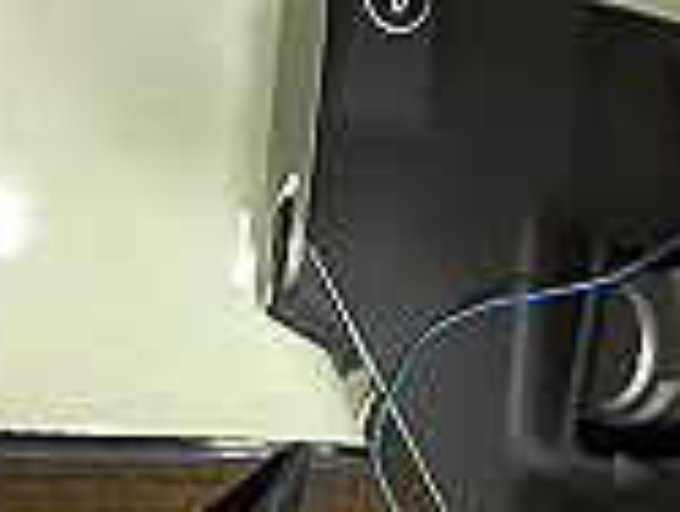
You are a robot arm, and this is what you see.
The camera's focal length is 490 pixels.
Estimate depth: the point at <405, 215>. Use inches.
Looks like 15.4 in.

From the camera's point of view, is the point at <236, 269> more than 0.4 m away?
Yes

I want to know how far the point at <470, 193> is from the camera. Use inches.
Its depth is about 15.7 in.

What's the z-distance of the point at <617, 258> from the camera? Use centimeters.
It's roughly 45.3 cm from the lens.

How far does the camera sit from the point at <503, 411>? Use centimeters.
Its depth is about 40.3 cm.

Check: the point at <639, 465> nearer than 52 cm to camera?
Yes

